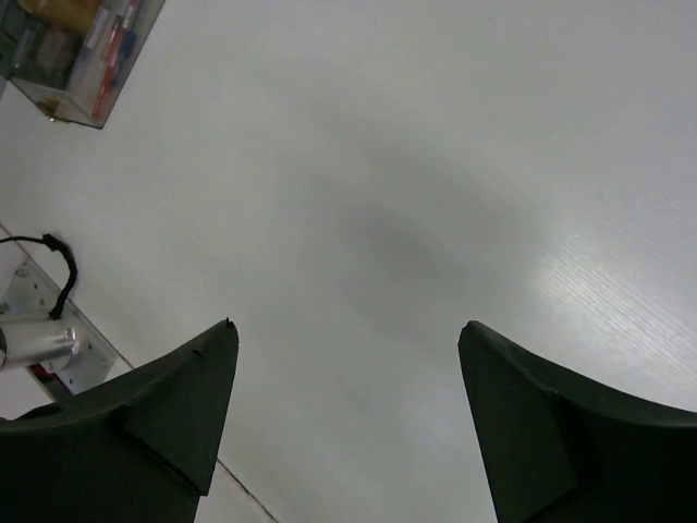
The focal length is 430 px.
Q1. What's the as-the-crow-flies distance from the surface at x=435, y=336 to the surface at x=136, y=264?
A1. approx. 36.0 centimetres

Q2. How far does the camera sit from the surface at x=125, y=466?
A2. approx. 7.5 centimetres

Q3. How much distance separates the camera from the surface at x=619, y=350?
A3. approx. 33.8 centimetres

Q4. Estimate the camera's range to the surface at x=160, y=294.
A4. approx. 49.7 centimetres

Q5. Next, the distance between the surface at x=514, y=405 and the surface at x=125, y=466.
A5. approx. 8.2 centimetres

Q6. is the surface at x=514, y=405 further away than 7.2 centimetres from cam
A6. yes

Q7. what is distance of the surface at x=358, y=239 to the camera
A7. approx. 40.9 centimetres

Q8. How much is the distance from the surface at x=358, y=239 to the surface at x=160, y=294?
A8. approx. 25.3 centimetres

